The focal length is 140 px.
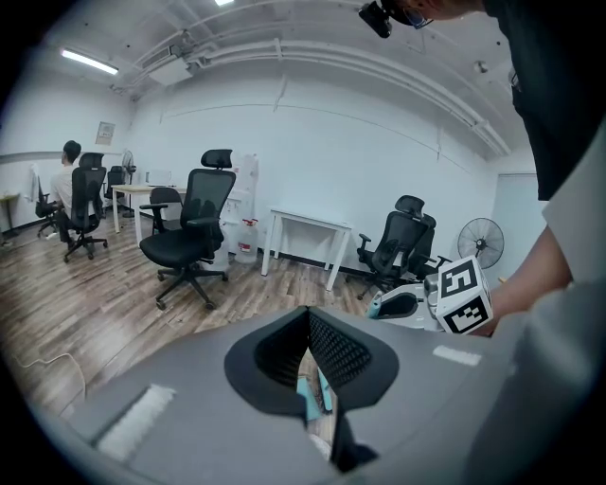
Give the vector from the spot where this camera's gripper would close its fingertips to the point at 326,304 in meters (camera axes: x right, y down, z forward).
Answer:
(0.202, 0.562, 1.193)

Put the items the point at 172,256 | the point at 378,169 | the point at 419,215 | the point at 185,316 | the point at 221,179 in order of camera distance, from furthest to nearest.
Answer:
the point at 378,169 > the point at 419,215 > the point at 221,179 > the point at 185,316 > the point at 172,256

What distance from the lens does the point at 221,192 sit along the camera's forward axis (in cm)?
103.9

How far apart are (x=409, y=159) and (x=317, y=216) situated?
154.4 cm

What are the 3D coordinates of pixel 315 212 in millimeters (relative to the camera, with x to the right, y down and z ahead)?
(142, -346, 1745)

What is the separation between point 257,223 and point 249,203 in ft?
0.974

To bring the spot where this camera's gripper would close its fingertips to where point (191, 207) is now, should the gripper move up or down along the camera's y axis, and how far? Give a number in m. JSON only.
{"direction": "up", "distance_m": 0.339}

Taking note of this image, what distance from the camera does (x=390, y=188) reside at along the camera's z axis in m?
1.660

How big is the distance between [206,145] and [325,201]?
6.493ft

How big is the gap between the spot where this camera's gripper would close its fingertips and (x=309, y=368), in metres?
0.955

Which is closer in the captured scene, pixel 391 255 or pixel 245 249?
pixel 391 255

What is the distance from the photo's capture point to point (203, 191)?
1050mm

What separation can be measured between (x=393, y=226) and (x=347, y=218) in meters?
0.679

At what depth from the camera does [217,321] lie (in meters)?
0.843

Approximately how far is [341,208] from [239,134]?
5.782 ft

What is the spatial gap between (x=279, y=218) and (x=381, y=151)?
1600 millimetres

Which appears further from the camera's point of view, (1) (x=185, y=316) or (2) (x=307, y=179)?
(2) (x=307, y=179)

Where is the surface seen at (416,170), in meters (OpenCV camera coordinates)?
(1.532, -0.970, 1.553)

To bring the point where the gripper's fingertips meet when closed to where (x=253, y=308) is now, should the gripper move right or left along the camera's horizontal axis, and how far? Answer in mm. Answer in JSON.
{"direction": "left", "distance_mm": 421}

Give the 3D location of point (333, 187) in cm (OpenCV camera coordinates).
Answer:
(37.2, -67.9, 173.1)

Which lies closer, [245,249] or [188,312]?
[188,312]

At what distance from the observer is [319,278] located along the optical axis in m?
1.757

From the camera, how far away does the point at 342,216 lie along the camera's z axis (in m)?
1.827

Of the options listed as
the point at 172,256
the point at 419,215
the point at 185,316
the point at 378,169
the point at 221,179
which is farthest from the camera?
the point at 378,169

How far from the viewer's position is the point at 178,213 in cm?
159.6

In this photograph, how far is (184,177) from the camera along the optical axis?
72.20 inches

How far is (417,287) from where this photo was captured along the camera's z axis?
0.211 meters
